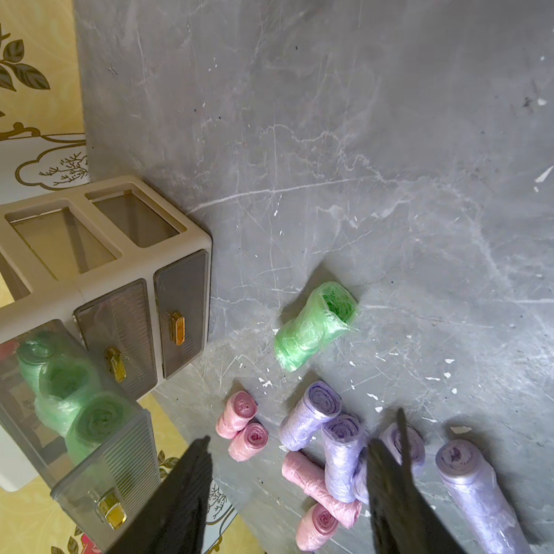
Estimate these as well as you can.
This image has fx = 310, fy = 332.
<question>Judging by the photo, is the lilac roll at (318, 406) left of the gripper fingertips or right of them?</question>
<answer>right</answer>
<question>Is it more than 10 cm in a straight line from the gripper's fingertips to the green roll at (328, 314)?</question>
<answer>yes</answer>
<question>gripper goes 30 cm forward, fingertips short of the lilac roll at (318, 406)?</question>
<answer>no</answer>
